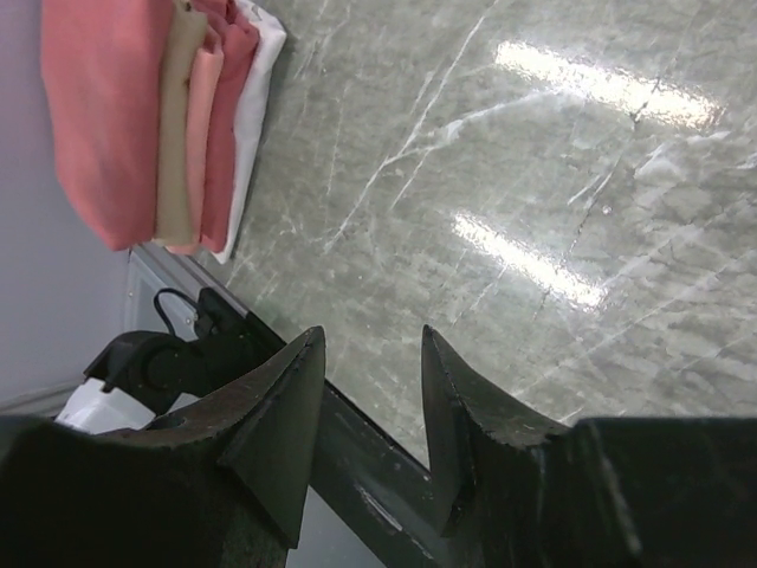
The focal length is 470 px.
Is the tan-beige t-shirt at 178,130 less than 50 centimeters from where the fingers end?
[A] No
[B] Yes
[B] Yes
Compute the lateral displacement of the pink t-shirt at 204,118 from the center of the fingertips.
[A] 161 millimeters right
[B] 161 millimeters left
[B] 161 millimeters left
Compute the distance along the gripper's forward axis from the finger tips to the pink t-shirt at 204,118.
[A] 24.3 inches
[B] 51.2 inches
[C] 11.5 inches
[C] 11.5 inches
